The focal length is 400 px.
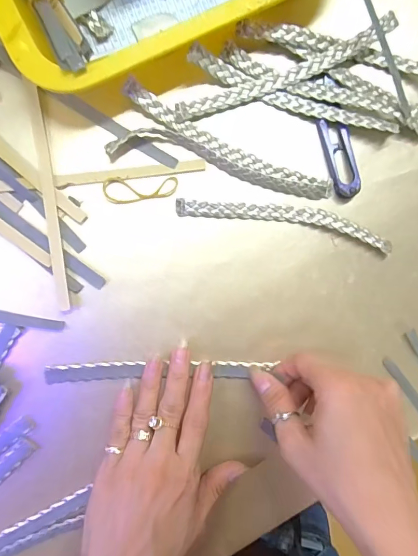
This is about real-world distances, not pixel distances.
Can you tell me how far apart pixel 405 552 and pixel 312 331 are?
0.485ft

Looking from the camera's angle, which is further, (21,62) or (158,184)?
(158,184)

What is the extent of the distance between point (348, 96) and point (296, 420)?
0.795 ft

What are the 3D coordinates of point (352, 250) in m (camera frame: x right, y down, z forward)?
(0.114, -0.022, 0.314)

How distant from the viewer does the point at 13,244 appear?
283 mm

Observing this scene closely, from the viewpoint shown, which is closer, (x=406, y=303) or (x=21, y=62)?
(x=21, y=62)

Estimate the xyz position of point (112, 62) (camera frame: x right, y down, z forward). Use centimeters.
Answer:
(-6.1, -13.7, 25.2)

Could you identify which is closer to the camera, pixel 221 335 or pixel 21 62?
pixel 21 62

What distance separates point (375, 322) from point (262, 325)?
0.303ft

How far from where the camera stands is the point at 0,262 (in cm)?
28.4

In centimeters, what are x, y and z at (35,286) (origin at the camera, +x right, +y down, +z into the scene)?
(-12.5, 0.6, 28.4)

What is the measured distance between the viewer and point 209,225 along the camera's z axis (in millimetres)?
299

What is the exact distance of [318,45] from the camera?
0.302m

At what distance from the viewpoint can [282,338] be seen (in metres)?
0.311

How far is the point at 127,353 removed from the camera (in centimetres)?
29.5

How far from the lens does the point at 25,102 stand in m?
0.281

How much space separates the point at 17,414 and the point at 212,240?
0.622 ft

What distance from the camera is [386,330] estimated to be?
31.9 centimetres

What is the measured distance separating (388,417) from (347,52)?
26.3 centimetres

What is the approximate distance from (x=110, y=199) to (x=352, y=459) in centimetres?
23.3

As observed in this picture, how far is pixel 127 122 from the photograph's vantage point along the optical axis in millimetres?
295

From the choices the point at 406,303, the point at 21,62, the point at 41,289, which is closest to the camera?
the point at 21,62

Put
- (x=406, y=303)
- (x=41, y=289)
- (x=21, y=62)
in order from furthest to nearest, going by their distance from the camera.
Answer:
(x=406, y=303) > (x=41, y=289) > (x=21, y=62)
